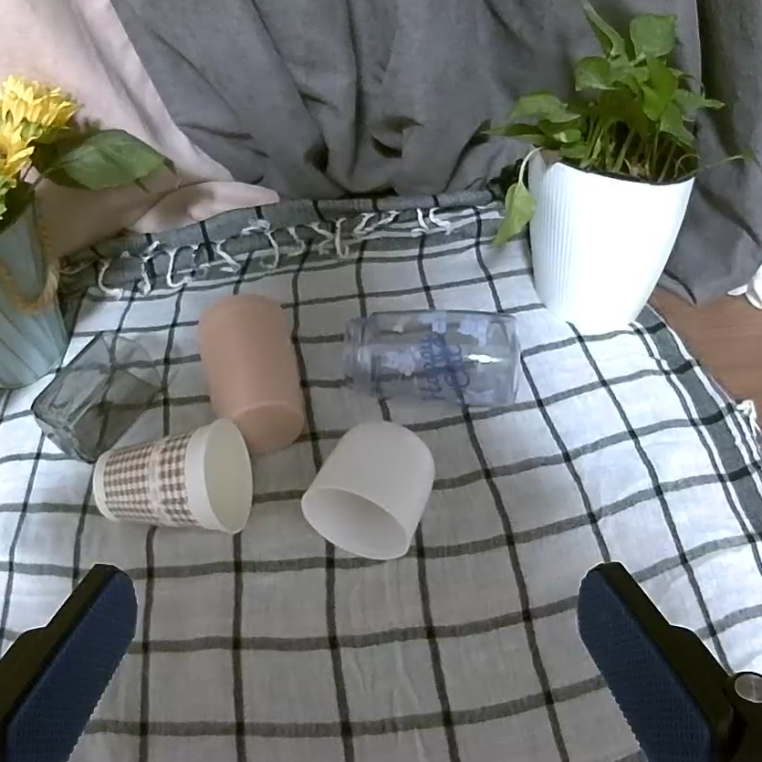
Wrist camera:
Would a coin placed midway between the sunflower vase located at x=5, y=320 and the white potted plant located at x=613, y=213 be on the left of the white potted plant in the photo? yes
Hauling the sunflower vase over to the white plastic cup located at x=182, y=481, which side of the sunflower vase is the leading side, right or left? right
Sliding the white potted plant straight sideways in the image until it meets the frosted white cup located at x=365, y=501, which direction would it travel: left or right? left
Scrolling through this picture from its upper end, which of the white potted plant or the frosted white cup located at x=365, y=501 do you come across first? the white potted plant
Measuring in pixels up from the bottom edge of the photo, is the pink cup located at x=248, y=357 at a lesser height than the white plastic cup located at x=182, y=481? no
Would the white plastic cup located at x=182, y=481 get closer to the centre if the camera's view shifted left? yes
